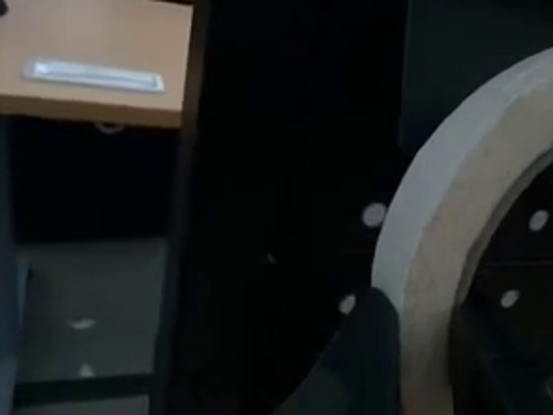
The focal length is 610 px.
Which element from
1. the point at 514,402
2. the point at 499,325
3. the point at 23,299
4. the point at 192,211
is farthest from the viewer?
the point at 23,299

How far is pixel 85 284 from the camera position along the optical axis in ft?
5.76

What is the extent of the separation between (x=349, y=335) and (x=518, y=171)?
3.9cm

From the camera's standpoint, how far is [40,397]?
137.5 centimetres

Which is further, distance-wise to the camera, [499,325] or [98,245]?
[98,245]

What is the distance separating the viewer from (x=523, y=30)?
0.16 metres

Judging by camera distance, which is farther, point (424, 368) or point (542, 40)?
point (542, 40)

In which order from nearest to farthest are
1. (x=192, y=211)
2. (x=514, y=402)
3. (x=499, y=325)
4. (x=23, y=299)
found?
1. (x=514, y=402)
2. (x=499, y=325)
3. (x=192, y=211)
4. (x=23, y=299)

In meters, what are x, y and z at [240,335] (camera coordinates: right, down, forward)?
(-0.010, 0.040, 0.191)

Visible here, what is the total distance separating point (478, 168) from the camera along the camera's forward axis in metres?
0.10

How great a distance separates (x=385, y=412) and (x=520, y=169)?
51 millimetres

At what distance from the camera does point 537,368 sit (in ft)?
0.23

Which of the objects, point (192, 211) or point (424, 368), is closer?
point (424, 368)

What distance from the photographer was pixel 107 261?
6.111 feet

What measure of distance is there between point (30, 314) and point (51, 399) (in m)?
0.30

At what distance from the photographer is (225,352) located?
19.3 cm

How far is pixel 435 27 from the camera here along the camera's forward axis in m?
0.15

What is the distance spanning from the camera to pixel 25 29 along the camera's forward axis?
3.496 ft

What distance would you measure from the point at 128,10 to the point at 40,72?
478 millimetres

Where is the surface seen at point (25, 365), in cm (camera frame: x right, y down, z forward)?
(-55.2, 35.5, 145.5)

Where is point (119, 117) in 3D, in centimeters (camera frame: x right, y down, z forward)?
(-20.2, -11.8, 84.5)

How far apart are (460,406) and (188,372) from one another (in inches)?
4.78

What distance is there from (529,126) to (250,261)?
10.5cm
